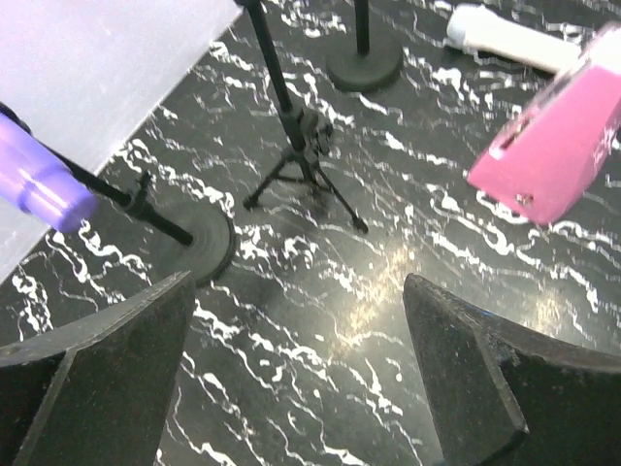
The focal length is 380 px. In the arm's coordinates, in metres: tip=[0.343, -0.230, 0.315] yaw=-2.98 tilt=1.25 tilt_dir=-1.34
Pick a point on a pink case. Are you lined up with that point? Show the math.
Pink case: pixel (546, 155)
Going straight down, the gripper lands at: (346, 347)
Offset right in the image: about 0.199 m
Offset up in the image: about 0.162 m
Image right, in the arm's axes = (cos(yaw), sin(yaw)) = (cos(-2.98), sin(-2.98)) = (-0.987, -0.161)
Image up, in the arm's axes = (-sin(yaw), cos(yaw)) = (0.161, -0.987)
Move = offset right * image right + offset up * image up = 0.199 * (-0.987, -0.161) + 0.162 * (0.161, -0.987) = (-0.170, -0.192) m
New position = tip + move = (0.343, -0.230) + (-0.170, -0.192) = (0.173, -0.422) m
Length of the move = sqrt((-0.170)^2 + (-0.192)^2) = 0.256 m
Lined up (within 0.02 m)? 0.256 >= 0.02, so no
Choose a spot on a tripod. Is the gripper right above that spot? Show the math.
Tripod: pixel (309, 131)
Going straight down, the gripper lands at: (346, 347)
Offset right in the image: about -0.021 m
Offset up in the image: about 0.188 m
Image right, in the arm's axes = (cos(yaw), sin(yaw)) = (cos(-2.98), sin(-2.98)) = (-0.987, -0.161)
Image up, in the arm's axes = (-sin(yaw), cos(yaw)) = (0.161, -0.987)
Move = offset right * image right + offset up * image up = -0.021 * (-0.987, -0.161) + 0.188 * (0.161, -0.987) = (0.051, -0.182) m
New position = tip + move = (0.343, -0.230) + (0.051, -0.182) = (0.394, -0.412) m
Length of the move = sqrt(0.051^2 + (-0.182)^2) = 0.189 m
Lined up (within 0.02 m)? 0.189 >= 0.02, so no
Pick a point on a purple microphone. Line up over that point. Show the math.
Purple microphone: pixel (37, 183)
Going straight down, the gripper lands at: (346, 347)
Offset right in the image: about -0.126 m
Offset up in the image: about 0.050 m
Image right, in the arm's axes = (cos(yaw), sin(yaw)) = (cos(-2.98), sin(-2.98)) = (-0.987, -0.161)
Image up, in the arm's axes = (-sin(yaw), cos(yaw)) = (0.161, -0.987)
Move = offset right * image right + offset up * image up = -0.126 * (-0.987, -0.161) + 0.050 * (0.161, -0.987) = (0.132, -0.029) m
New position = tip + move = (0.343, -0.230) + (0.132, -0.029) = (0.475, -0.259) m
Length of the move = sqrt(0.132^2 + (-0.029)^2) = 0.135 m
Lined up before the move (within 0.02 m)? 0.135 >= 0.02, so no
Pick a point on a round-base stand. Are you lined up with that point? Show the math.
Round-base stand: pixel (210, 252)
Going straight down, the gripper lands at: (346, 347)
Offset right in the image: about -0.164 m
Offset up in the image: about 0.113 m
Image right, in the arm's axes = (cos(yaw), sin(yaw)) = (cos(-2.98), sin(-2.98)) = (-0.987, -0.161)
Image up, in the arm's axes = (-sin(yaw), cos(yaw)) = (0.161, -0.987)
Move = offset right * image right + offset up * image up = -0.164 * (-0.987, -0.161) + 0.113 * (0.161, -0.987) = (0.180, -0.085) m
New position = tip + move = (0.343, -0.230) + (0.180, -0.085) = (0.523, -0.315) m
Length of the move = sqrt(0.180^2 + (-0.085)^2) = 0.199 m
Lined up (within 0.02 m)? 0.199 >= 0.02, so no
